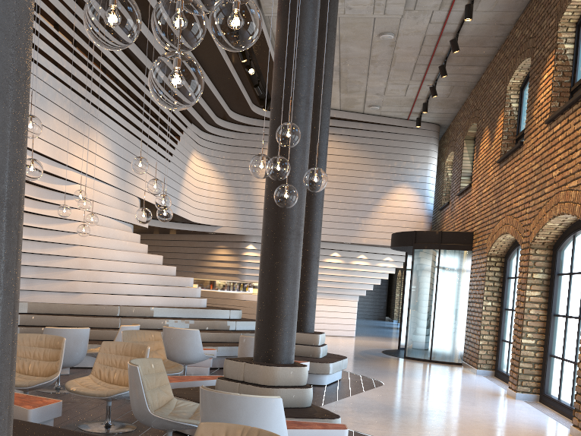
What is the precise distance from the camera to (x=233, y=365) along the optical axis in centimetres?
582

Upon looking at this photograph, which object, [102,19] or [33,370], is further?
[33,370]

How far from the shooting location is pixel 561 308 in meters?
9.25

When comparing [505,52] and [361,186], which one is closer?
[505,52]

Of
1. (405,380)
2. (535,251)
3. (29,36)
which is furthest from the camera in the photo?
(405,380)

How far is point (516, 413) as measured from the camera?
27.4 ft

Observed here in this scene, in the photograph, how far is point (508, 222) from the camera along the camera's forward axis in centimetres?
1123

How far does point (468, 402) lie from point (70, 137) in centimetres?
663

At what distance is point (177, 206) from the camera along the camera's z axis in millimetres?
15645

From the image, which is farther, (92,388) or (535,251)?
(535,251)

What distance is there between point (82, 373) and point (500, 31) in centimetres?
926

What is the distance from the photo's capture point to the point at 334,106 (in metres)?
18.2

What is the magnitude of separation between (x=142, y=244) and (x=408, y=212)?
920 centimetres

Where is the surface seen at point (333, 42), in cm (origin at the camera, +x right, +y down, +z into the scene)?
(63, -261, 1070)

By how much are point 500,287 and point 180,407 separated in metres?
8.82

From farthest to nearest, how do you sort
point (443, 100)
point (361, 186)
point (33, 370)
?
1. point (361, 186)
2. point (443, 100)
3. point (33, 370)

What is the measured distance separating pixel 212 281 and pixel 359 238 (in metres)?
4.57

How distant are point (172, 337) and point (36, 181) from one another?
108 inches

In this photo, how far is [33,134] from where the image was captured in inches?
190

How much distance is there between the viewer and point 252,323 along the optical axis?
11.9 m

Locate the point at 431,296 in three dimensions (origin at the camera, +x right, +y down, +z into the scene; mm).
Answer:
(2974, 1669, 14279)

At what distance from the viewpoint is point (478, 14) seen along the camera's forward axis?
12.0 m

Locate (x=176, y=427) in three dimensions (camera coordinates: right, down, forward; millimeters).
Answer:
(-819, 1499, 4641)
